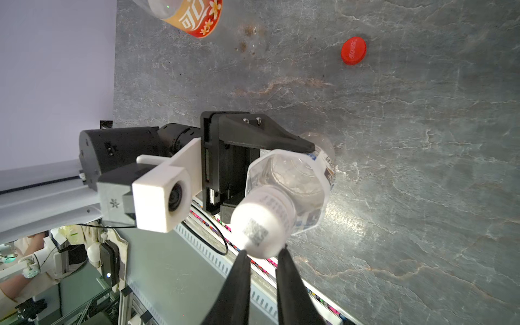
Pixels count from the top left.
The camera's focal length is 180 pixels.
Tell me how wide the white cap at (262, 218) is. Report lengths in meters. Close to 0.030 meters.
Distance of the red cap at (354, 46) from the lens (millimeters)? It's about 232 millimeters away.
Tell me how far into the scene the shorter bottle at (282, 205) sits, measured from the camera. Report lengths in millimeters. I'd estimate 96 millimeters.
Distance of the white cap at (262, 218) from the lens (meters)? The white cap at (262, 218) sits about 0.090 meters away.
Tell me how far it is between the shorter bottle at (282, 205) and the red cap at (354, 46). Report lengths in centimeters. roughly 23.3 centimeters
